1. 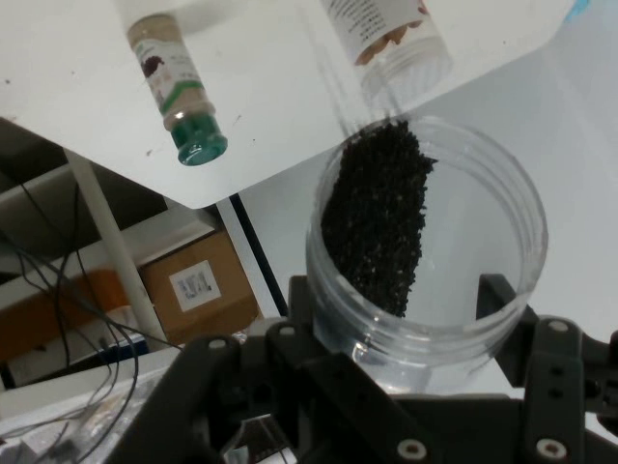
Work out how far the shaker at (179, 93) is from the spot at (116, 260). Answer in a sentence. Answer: From the shaker at (179, 93) to the spot at (116, 260) it is 33.5 inches.
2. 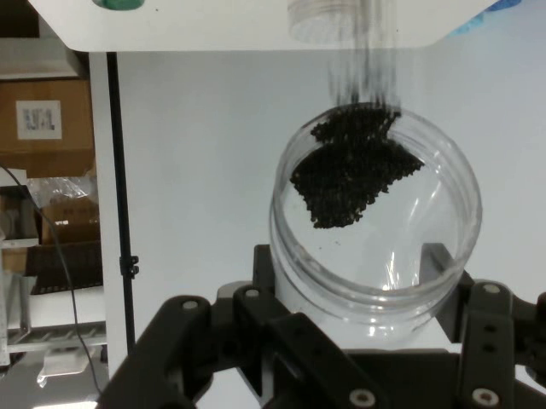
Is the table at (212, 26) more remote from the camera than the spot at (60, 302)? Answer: no
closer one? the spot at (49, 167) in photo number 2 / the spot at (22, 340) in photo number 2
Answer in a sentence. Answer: Measured from the camera, the closer of the spot at (49, 167) in photo number 2 and the spot at (22, 340) in photo number 2 is the spot at (49, 167) in photo number 2.
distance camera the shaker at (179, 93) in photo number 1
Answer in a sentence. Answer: From where the picture was taken, the shaker at (179, 93) in photo number 1 is about 16.0 inches away.
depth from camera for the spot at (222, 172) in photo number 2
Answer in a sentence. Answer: The spot at (222, 172) in photo number 2 sits 44.5 inches from the camera.
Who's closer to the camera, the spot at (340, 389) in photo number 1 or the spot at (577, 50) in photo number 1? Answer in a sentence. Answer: In the depth comparison of the spot at (340, 389) in photo number 1 and the spot at (577, 50) in photo number 1, the closer one is the spot at (340, 389) in photo number 1.
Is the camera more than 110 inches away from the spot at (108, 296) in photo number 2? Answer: no
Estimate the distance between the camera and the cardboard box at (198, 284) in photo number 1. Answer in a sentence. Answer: From the look of it, the cardboard box at (198, 284) in photo number 1 is 53.8 inches from the camera.
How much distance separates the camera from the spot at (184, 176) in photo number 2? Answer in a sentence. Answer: The distance from the camera to the spot at (184, 176) in photo number 2 is 44.2 inches.
